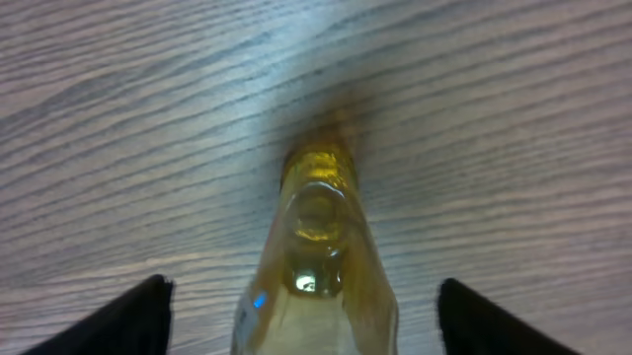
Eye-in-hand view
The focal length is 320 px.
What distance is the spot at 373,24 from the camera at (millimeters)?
167 mm

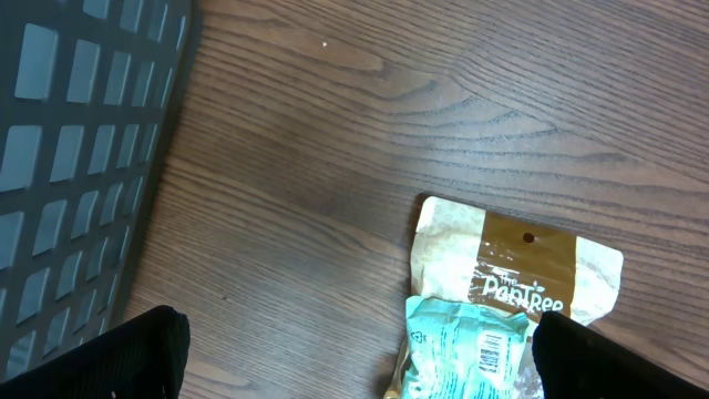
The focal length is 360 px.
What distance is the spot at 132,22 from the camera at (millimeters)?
166 mm

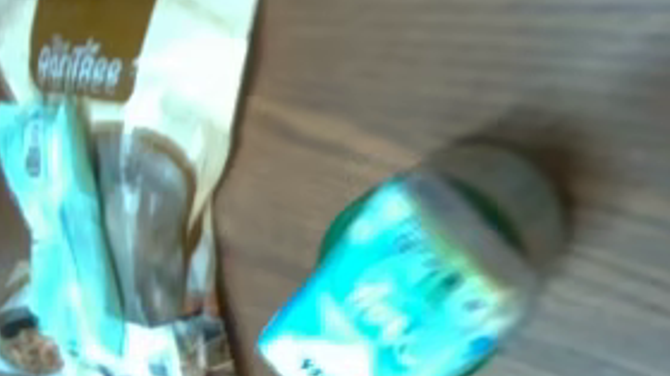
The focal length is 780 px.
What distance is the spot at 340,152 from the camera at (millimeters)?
337 mm

